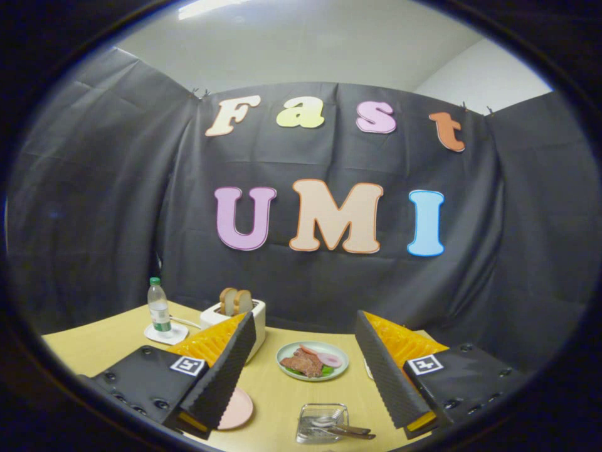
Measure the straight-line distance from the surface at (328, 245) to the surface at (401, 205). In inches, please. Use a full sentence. The actual distance between the surface at (328, 245) and the surface at (401, 205) is close to 13.8 inches.
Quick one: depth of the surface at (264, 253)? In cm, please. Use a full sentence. Looking through the camera, the surface at (264, 253) is about 84.6 centimeters away.
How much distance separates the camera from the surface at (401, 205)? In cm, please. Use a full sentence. Measured from the camera, the surface at (401, 205) is 76.2 centimeters away.
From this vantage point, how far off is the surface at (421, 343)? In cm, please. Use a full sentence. The range from the camera to the surface at (421, 343) is 7.9 centimeters.
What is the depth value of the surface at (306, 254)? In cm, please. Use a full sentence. The z-distance from the camera to the surface at (306, 254) is 81.7 centimeters.
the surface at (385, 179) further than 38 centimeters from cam Yes.
